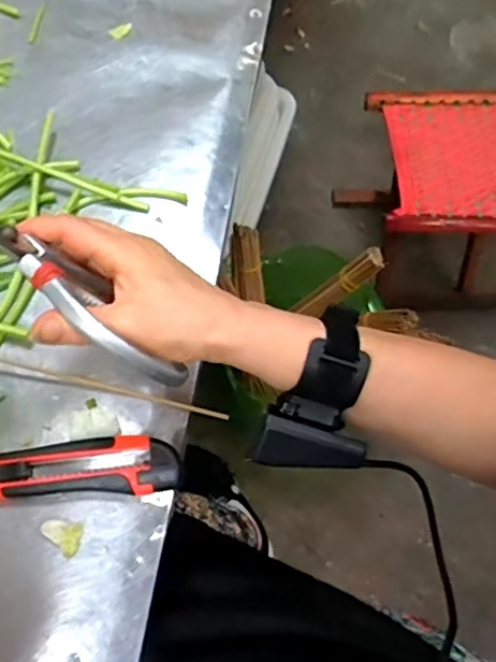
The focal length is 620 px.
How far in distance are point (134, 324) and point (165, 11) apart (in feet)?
1.268

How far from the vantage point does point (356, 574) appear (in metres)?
1.038

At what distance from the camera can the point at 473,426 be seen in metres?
0.351

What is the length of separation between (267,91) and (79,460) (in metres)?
0.811

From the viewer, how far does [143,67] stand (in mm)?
561

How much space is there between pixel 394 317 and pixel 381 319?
0.055ft

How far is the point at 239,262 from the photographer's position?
87.4 centimetres

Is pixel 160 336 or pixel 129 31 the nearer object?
pixel 160 336

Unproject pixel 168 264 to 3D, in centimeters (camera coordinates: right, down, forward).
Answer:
(-4.7, -3.8, 35.6)

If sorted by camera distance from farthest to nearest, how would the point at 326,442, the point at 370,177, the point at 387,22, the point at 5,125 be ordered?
1. the point at 387,22
2. the point at 370,177
3. the point at 5,125
4. the point at 326,442

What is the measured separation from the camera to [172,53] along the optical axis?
1.848ft

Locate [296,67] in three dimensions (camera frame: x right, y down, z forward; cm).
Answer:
(10.9, -60.2, 142.6)

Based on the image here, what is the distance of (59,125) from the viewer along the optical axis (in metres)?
0.536

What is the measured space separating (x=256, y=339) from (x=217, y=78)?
12.03 inches

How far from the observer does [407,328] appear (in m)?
0.834

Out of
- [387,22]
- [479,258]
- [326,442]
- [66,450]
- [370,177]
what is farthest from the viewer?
[387,22]

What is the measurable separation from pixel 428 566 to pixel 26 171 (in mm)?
874

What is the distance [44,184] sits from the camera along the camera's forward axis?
0.510 metres

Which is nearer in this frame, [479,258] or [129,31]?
[129,31]

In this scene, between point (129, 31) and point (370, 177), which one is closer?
point (129, 31)

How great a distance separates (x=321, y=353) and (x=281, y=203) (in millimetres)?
953

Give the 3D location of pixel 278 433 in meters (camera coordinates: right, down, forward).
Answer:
(0.017, 0.060, 0.366)

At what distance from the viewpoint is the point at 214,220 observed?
51.3cm
